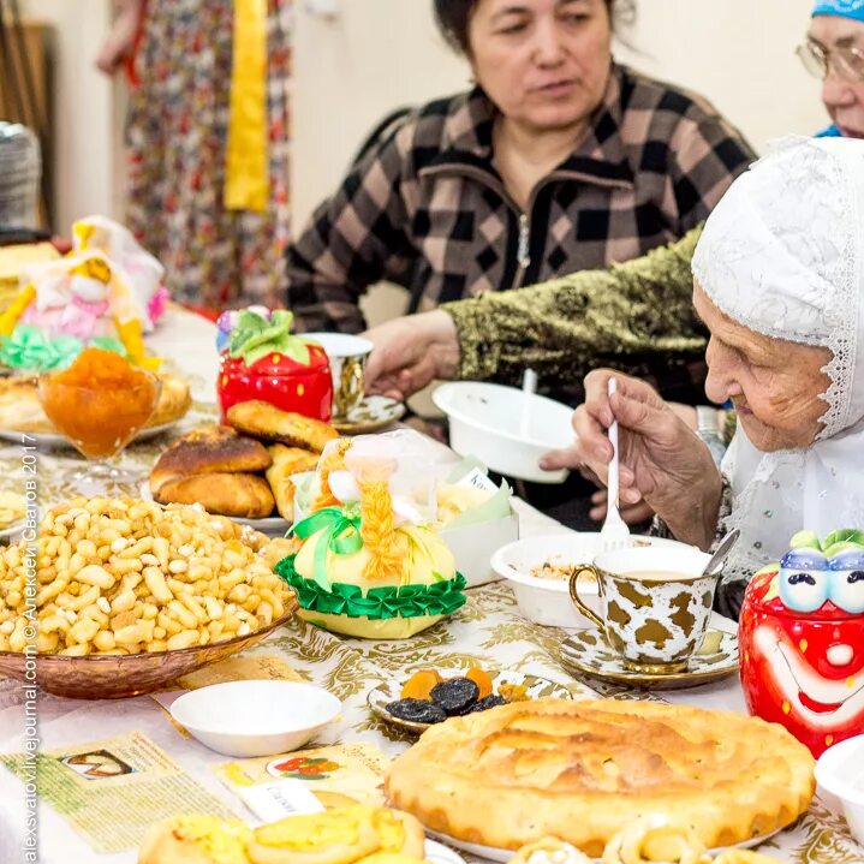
If you measured from the camera, would the surface at (308, 627) or the baked pastry near (603, 775) be closer? Reply in plain English.
Closer: the baked pastry near (603, 775)
Distance, the red strawberry mug with face near (818, 638) to the baked pastry near (603, 775)? [cm] Reply in plain English.
Approximately 20cm.
So how far is the surface at (353, 672) from the surface at (308, 627)? [cm] Reply in plain English.
About 11cm apart.
At what distance from the camera does the red strawberry mug with face near (818, 638) appear? [cm] Reply in plain English.
That's 165cm.
Depth of the surface at (13, 599) from the viewer? [cm] Reply in plain English.
About 170cm from the camera.
Compute the norm of the vector from the surface at (13, 599) to the surface at (800, 314). [cm] Reply in plain English.
Close to 65cm.
I'd like the distance from the camera to the surface at (353, 672). [cm] Reply in plain English.
That's 184cm.
